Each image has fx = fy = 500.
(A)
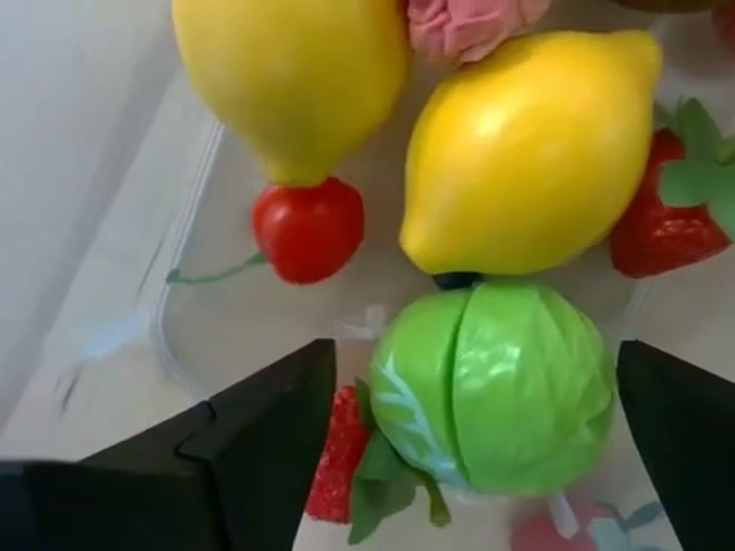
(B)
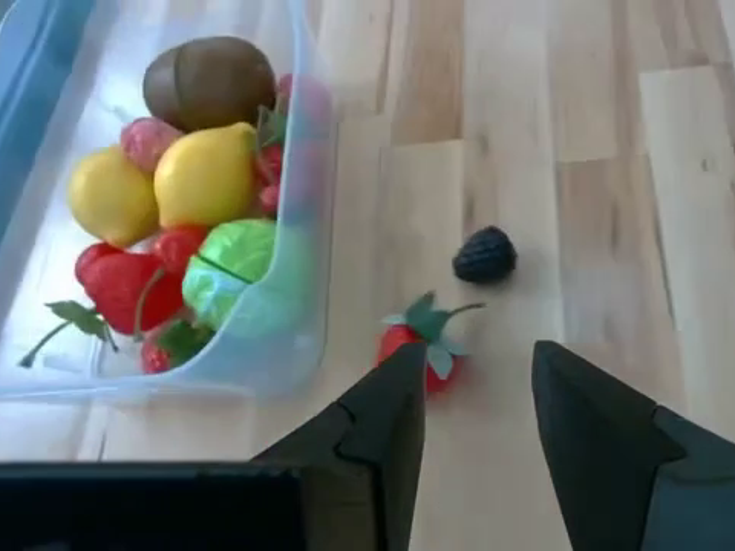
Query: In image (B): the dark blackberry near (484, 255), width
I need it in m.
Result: 0.022 metres.
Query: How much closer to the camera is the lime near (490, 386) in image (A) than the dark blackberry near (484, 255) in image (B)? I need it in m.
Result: 0.110 metres.
